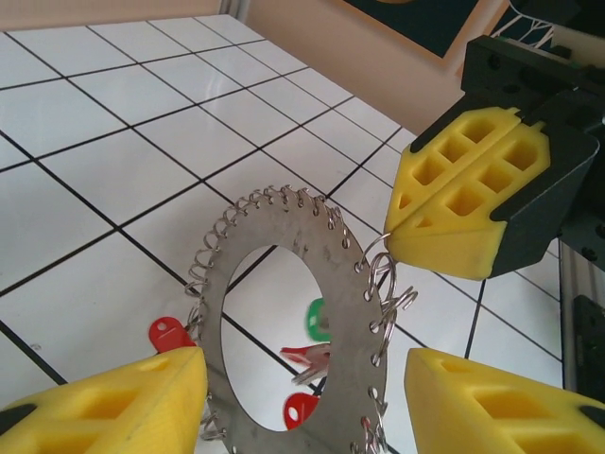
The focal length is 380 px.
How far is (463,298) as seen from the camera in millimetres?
393

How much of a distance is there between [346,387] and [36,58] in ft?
1.573

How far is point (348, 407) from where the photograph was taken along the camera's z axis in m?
0.133

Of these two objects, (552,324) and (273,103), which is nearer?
(552,324)

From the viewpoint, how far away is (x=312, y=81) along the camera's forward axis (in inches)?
24.89

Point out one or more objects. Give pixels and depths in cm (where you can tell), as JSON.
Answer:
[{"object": "shiny white tiled floor", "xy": [142, 132], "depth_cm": 38.8}, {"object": "keys", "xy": [308, 357]}, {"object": "keyring", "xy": [352, 284]}]

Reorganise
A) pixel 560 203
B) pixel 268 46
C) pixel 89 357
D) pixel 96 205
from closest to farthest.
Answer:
pixel 560 203 < pixel 89 357 < pixel 96 205 < pixel 268 46

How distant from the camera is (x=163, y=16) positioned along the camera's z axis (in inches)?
24.26

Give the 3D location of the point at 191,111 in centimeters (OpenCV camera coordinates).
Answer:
(-13.1, -14.1, 44.6)

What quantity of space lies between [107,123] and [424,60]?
0.510 metres

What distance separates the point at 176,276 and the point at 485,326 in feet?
0.992

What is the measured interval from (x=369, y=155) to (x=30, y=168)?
1.290 ft

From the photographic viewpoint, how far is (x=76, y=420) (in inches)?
2.39

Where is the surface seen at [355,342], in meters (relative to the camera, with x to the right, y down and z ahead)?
(0.020, 0.041, 0.135)

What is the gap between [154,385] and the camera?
0.071 meters

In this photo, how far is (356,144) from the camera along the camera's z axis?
53.9cm

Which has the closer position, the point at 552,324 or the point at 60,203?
the point at 60,203

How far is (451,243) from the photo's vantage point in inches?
5.10
